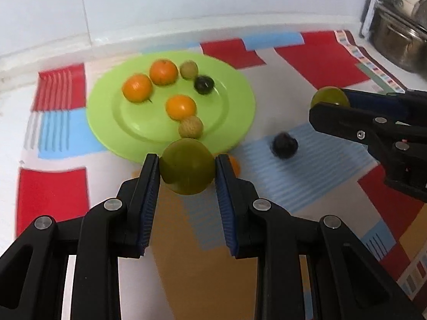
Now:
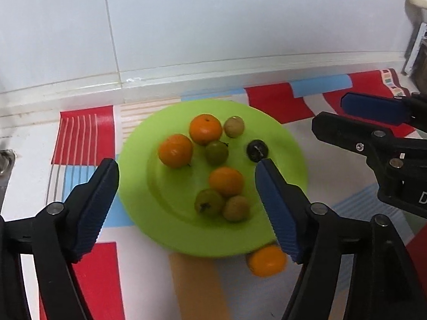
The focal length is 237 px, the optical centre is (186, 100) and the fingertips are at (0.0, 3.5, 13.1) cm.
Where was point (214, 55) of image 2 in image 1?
[171, 15]
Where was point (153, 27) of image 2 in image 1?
out of view
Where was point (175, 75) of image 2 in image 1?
[137, 34]
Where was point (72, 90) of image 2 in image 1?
[48, 52]
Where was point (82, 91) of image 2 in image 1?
[58, 52]
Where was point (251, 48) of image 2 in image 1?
[205, 9]
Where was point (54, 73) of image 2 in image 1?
[33, 39]
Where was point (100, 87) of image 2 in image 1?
[72, 48]
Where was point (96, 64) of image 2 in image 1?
[69, 28]
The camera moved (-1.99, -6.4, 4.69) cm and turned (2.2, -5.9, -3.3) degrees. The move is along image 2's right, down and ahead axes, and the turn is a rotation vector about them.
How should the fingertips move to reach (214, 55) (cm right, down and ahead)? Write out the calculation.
Same point in image 1: (171, 15)
Lens distortion: too large to triangulate
Depth ≈ 34.2 cm
Right of the camera = (x - centre x) × depth / focal length = (214 - 186) × 34.2 / 237 = 4.0 cm
Down from the camera = (y - centre y) × depth / focal length = (55 - 100) × 34.2 / 237 = -6.5 cm
Offset = (right, down, depth) - fingertips = (4.0, -6.5, 34.2) - (0.0, 3.5, 13.1) = (4.0, -10.0, 21.1) cm
Would the fingertips close on that exact spot? no
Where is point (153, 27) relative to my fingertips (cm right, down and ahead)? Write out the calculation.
Same point in image 1: out of view, so can't triangulate
Depth ≈ 29.8 cm
Right of the camera ≈ -4.4 cm
Down from the camera ≈ -9.5 cm
Offset = (right, down, depth) - fingertips = (-4.4, -9.5, 29.8) - (0.0, 3.5, 13.1) = (-4.4, -13.0, 16.7) cm
Would the fingertips close on that exact spot? no
